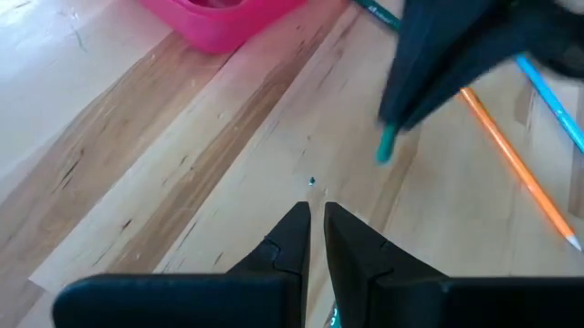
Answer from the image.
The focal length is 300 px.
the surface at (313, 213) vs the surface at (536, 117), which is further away The surface at (536, 117).
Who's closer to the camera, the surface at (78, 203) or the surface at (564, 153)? The surface at (78, 203).
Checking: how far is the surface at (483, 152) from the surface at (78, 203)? 26.9 cm.
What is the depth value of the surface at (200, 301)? 3.4 cm.
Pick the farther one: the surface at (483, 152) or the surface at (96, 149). The surface at (483, 152).
